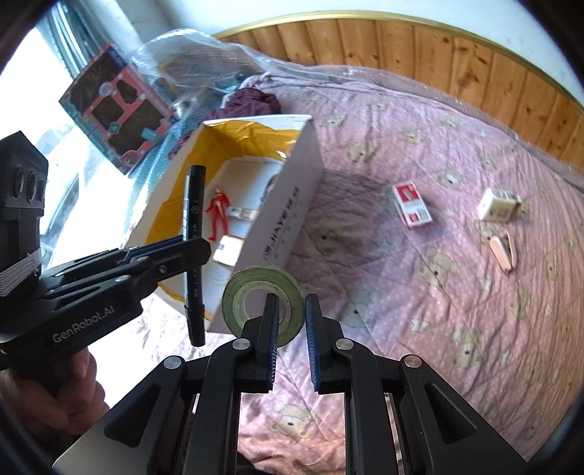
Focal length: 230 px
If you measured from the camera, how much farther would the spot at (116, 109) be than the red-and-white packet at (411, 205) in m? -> 0.230 meters
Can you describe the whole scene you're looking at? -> A black gripper reaches in from the left over a pinkish floral fabric, with more dark rods and a round greenish ring near the bottom. An open box with a yellow interior holds a few items on the left, and a red-and-white packet, a small pale box and a small brownish item lie to the right. Clear plastic sheeting and wooden panelling are visible along the top.
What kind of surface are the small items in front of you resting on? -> A pale pinkish, floral-patterned fabric covering
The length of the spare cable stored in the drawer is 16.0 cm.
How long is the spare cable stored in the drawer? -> 16.0 cm
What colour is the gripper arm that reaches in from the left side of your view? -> Black
